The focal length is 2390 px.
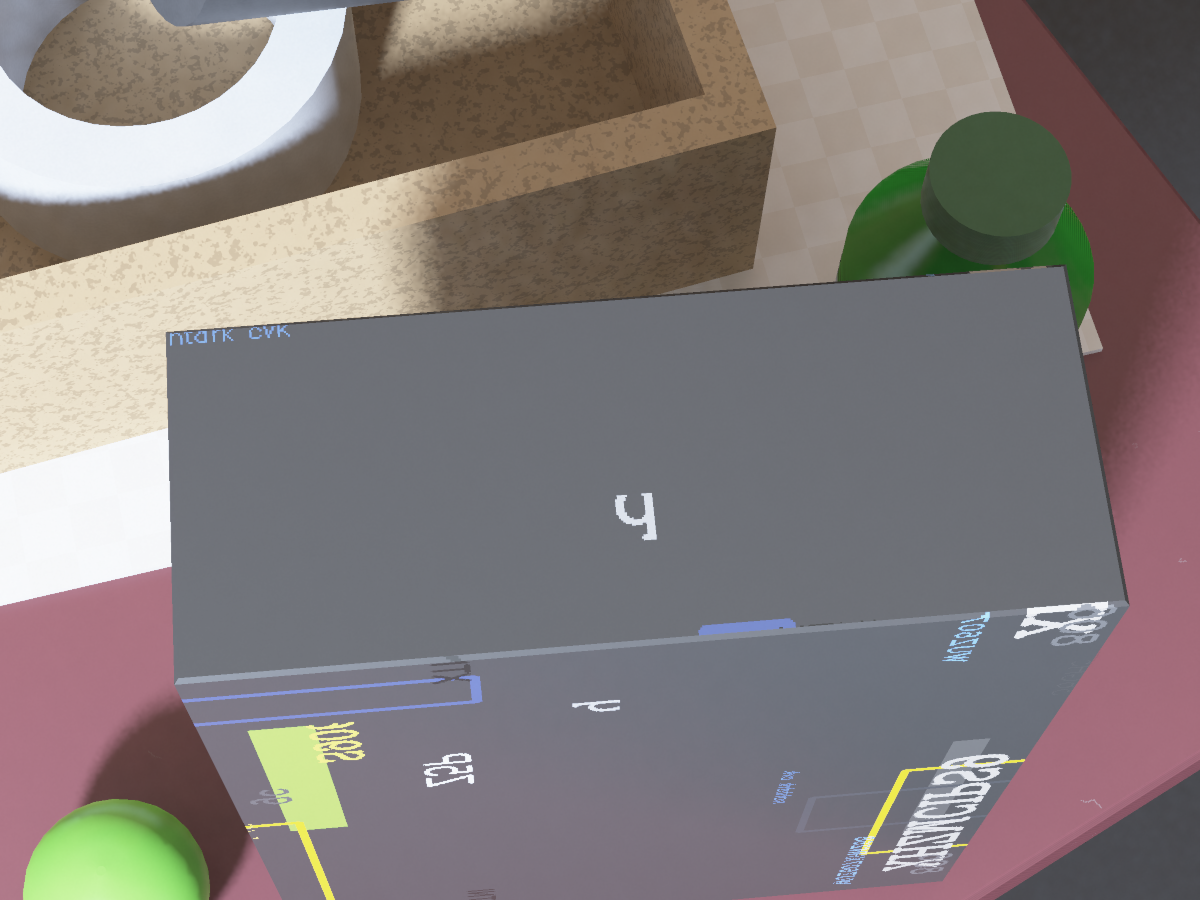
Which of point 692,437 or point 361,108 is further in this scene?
point 361,108

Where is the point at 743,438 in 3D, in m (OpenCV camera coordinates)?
(0.024, -0.002, 0.403)

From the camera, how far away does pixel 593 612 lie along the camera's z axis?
390mm

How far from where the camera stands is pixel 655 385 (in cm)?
40.6

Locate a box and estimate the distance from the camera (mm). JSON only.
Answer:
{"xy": [637, 583], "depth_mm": 392}

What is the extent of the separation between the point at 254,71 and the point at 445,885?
8.41 inches

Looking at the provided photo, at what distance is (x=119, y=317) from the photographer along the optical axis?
0.564 meters

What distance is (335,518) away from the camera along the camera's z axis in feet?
1.299

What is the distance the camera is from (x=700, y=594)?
0.392 m

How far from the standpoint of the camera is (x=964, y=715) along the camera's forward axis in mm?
446

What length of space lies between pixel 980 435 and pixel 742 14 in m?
0.301

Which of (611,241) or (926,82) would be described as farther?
(926,82)

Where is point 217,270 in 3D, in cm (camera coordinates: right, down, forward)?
(-9.0, -4.2, 56.0)

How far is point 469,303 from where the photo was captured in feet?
2.012

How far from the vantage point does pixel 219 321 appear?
1.905 feet

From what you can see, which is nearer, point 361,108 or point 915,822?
point 915,822

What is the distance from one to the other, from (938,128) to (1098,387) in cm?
8.7

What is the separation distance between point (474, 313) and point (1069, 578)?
0.110 m
